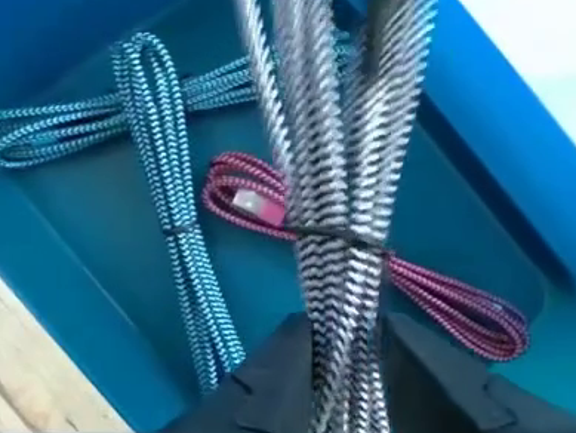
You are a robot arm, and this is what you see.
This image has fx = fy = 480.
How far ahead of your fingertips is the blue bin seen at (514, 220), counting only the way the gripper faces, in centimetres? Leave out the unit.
12.8

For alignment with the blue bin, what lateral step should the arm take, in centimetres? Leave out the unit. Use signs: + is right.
9.1

